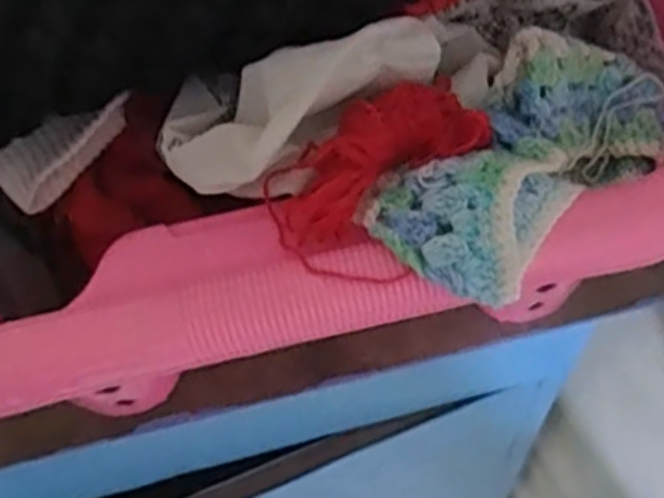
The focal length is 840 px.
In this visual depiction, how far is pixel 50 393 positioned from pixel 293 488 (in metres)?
0.455

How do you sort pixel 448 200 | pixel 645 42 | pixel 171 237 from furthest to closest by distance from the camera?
pixel 645 42, pixel 171 237, pixel 448 200

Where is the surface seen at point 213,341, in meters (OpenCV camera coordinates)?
(-0.045, 0.035, 0.321)

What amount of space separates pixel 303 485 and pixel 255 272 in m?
0.473

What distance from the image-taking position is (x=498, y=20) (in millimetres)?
378

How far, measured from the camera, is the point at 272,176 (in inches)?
13.22

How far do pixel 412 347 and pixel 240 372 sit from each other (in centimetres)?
10.7

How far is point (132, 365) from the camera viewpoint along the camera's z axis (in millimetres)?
320

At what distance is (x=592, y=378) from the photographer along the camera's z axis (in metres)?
0.926

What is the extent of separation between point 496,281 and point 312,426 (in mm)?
465

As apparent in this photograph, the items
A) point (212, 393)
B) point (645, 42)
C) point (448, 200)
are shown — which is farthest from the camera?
point (212, 393)

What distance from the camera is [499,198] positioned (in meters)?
0.297

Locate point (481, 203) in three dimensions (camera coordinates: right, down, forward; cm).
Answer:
(5.4, -1.6, 29.9)

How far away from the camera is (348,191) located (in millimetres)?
310

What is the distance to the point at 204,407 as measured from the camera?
20.19 inches

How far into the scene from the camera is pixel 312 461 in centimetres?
73.6

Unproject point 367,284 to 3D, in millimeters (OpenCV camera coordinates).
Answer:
(13, 13, 312)

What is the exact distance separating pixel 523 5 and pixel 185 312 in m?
0.200

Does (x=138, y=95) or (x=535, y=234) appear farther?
(x=138, y=95)

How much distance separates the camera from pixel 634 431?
2.677ft

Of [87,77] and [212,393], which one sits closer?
[87,77]

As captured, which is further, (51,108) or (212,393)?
(212,393)

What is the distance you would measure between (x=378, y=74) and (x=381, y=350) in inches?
9.27
